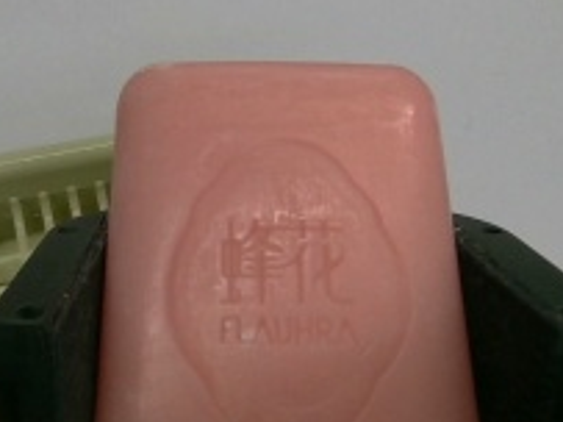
Camera distance of the spot at pixel [9, 181], in cm? Digits only.
Answer:
16.7
Please compare the spot at pixel [303, 342] and the spot at pixel [458, 48] and say which is nearer to the camera.
Answer:
spot at pixel [303, 342]
Could you work out the distance between the spot at pixel [142, 117] and the spot at pixel [70, 101], in cm? Digits only.
Answer:
14.7
Does the spot at pixel [70, 101] or the spot at pixel [142, 117] sit farther from the camera?
Answer:
spot at pixel [70, 101]
